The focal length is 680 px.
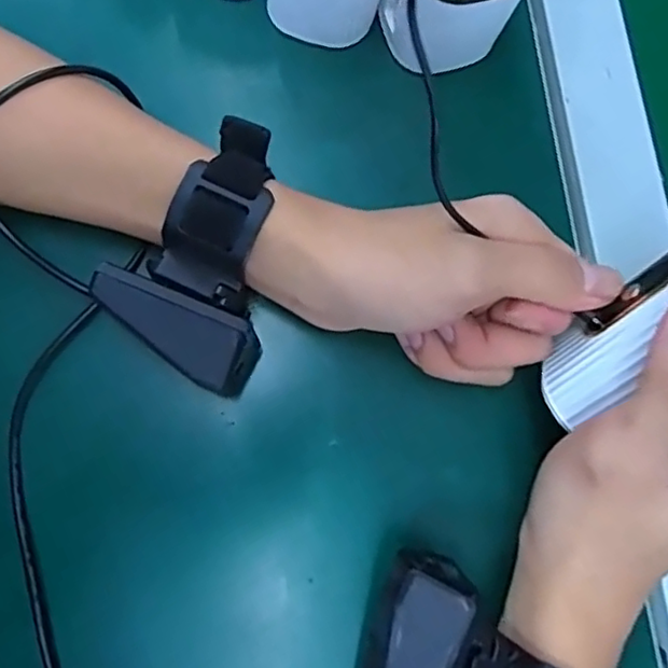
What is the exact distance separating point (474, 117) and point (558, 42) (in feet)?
0.179

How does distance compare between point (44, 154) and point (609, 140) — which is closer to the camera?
point (44, 154)

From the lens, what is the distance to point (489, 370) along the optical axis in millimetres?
273

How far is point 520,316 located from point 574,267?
0.085 ft

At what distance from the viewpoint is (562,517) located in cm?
24.9

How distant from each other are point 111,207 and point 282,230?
80mm

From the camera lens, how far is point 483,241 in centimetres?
23.7

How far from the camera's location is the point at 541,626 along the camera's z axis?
0.256m

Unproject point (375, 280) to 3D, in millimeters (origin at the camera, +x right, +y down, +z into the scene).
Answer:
(14, -20, 239)

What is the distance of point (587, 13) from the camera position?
0.327 metres

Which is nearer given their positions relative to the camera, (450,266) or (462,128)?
(450,266)

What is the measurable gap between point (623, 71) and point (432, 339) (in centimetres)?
18.0

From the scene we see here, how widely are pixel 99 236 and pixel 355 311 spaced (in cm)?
12.4

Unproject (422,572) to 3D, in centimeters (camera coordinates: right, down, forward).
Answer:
(3.1, 8.1, 26.2)

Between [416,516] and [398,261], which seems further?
[416,516]

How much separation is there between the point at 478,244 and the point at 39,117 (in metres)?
0.174

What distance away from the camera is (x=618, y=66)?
328mm

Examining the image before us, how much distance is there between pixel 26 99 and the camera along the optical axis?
247 millimetres

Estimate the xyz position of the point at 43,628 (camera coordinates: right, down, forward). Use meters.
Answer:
(-0.116, 0.113, 0.285)

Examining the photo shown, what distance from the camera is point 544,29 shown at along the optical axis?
323 mm

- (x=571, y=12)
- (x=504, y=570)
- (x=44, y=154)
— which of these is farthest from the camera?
(x=571, y=12)

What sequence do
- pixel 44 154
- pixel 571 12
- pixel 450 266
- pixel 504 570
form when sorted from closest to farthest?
1. pixel 450 266
2. pixel 44 154
3. pixel 504 570
4. pixel 571 12

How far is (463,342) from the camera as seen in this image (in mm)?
263
